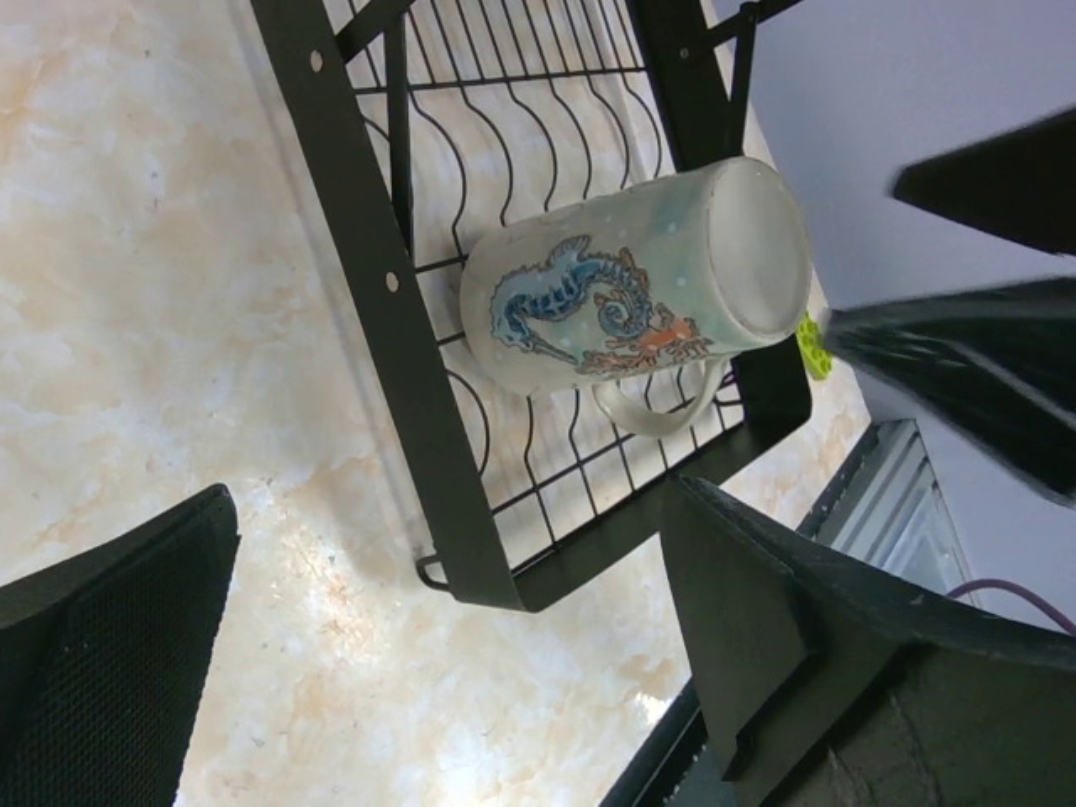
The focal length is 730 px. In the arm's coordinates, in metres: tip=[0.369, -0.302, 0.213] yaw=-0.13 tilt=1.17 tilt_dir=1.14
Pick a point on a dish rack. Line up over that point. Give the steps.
Dish rack: at (488, 110)
Going straight down, the gripper lands at: (192, 525)
Gap right in the picture: about 0.149 m
Gap up in the picture: about 0.246 m
Picture right, in the arm's axes = (cos(yaw), sin(yaw)) = (cos(-0.13), sin(-0.13)) = (0.992, -0.130)
Picture up, in the arm's axes = (-sin(yaw), cos(yaw)) = (0.130, 0.992)
Move = gap right * picture right + gap up * picture up = 0.149 * (0.992, -0.130) + 0.246 * (0.130, 0.992) = (0.180, 0.225) m
Target = tip + move = (0.369, -0.302) + (0.180, 0.225) = (0.549, -0.077) m
Length of the move = sqrt(0.180^2 + 0.225^2) = 0.288 m
Lined up before moving (within 0.02 m)? 0.288 >= 0.02, so no
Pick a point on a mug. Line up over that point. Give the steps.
Mug: at (651, 278)
Going straight down, the gripper lands at: (192, 525)
Gap right in the picture: about 0.128 m
Gap up in the picture: about 0.094 m
Picture right, in the arm's axes = (cos(yaw), sin(yaw)) = (cos(-0.13), sin(-0.13)) = (0.992, -0.130)
Picture up, in the arm's axes = (-sin(yaw), cos(yaw)) = (0.130, 0.992)
Move = gap right * picture right + gap up * picture up = 0.128 * (0.992, -0.130) + 0.094 * (0.130, 0.992) = (0.139, 0.077) m
Target = tip + move = (0.369, -0.302) + (0.139, 0.077) = (0.508, -0.225) m
Length of the move = sqrt(0.139^2 + 0.077^2) = 0.159 m
Lined up before moving (within 0.02 m)? 0.159 >= 0.02, so no
